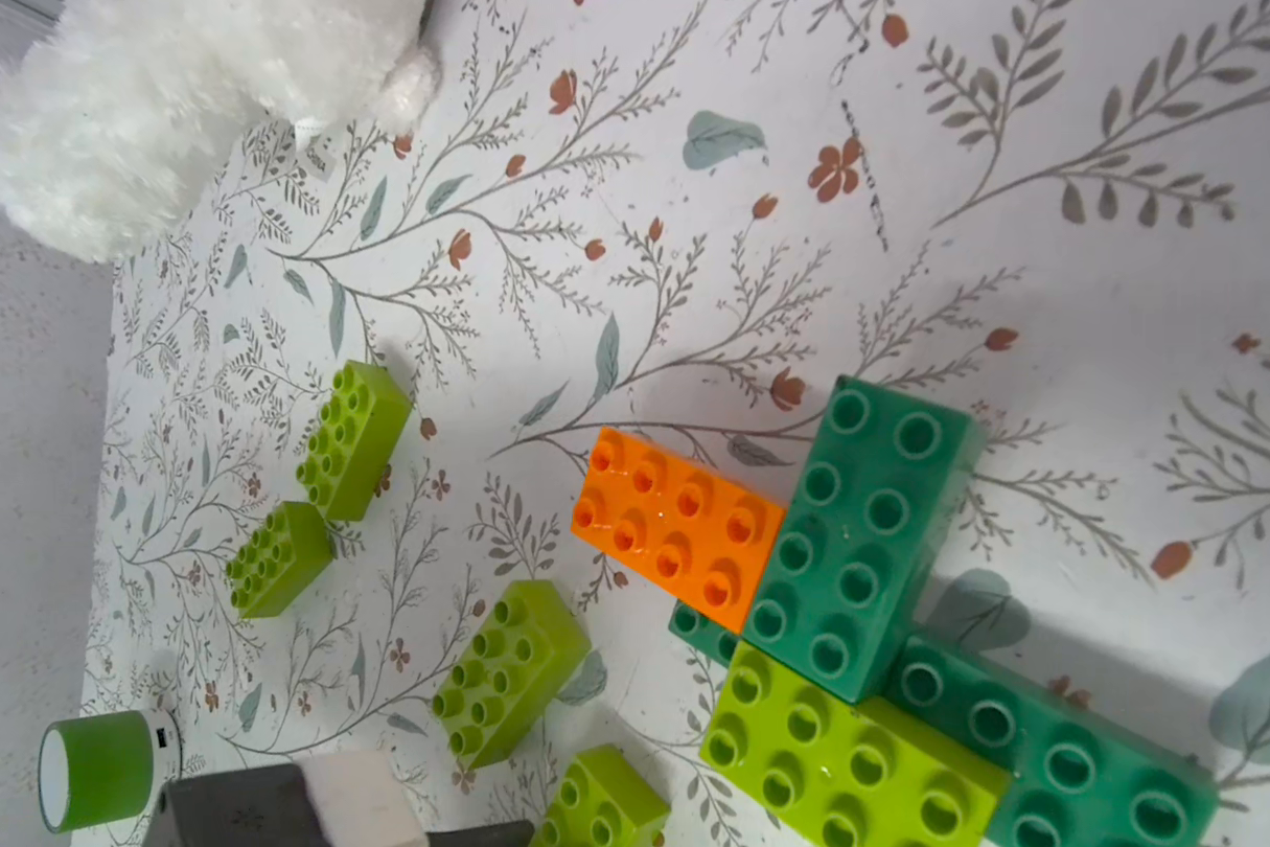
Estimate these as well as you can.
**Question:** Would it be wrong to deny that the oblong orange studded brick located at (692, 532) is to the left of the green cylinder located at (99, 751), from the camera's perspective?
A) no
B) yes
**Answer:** A

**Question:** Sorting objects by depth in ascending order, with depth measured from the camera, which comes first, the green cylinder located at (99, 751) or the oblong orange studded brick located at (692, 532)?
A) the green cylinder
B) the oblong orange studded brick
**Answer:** B

